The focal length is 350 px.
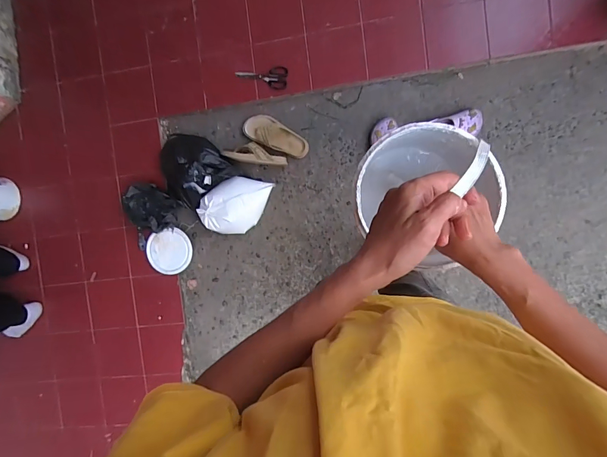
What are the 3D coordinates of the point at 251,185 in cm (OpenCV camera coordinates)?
(-19.8, -16.5, 133.8)

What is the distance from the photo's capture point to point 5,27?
4.679 ft

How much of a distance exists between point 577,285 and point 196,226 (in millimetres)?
1421

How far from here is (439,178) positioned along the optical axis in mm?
308

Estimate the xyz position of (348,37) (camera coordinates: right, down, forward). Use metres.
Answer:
(0.160, -0.684, 1.255)

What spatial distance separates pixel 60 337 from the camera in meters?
1.527

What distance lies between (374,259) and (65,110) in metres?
1.600

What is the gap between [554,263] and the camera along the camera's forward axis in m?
1.246

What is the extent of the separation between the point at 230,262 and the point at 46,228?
0.785 meters

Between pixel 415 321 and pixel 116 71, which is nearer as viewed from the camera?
pixel 415 321

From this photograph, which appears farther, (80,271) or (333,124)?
(80,271)

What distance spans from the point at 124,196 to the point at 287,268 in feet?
2.309

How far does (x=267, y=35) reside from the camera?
1.305 meters

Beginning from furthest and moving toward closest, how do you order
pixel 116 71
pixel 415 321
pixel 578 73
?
pixel 116 71, pixel 578 73, pixel 415 321

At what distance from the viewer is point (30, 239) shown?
148.9 centimetres

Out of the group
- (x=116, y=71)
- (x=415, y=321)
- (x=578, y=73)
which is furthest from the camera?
(x=116, y=71)

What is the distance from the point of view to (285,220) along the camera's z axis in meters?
1.366

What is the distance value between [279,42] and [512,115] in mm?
878

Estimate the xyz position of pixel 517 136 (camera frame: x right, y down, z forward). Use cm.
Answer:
(75.5, -32.3, 123.6)

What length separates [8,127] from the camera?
1.461 m

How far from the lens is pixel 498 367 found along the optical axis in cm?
23.1

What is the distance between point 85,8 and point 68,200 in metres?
0.761

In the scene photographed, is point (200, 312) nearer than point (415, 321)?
No
